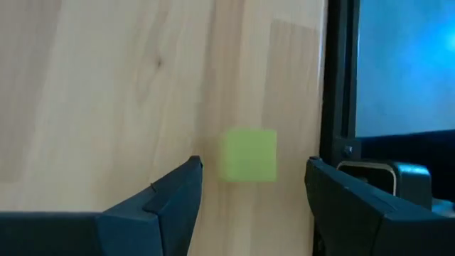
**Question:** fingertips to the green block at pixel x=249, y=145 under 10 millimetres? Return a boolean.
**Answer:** False

